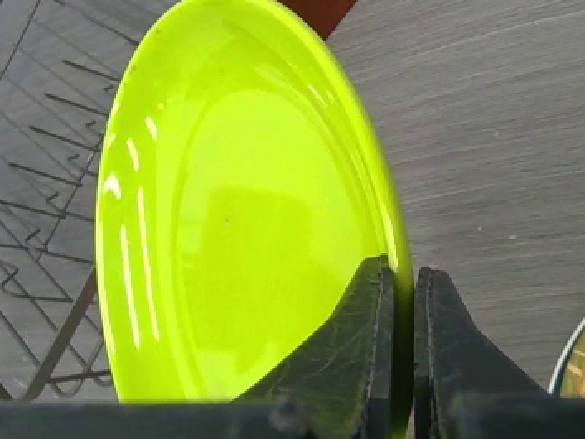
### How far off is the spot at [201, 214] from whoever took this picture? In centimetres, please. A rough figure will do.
approximately 23 centimetres

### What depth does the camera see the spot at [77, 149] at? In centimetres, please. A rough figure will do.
approximately 67 centimetres

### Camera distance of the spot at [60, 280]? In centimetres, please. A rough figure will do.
approximately 64 centimetres

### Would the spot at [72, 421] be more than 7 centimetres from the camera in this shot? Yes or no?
no

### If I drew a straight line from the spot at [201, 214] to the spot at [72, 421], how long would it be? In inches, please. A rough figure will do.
approximately 8 inches

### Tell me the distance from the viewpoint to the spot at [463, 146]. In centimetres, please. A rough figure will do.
approximately 42 centimetres

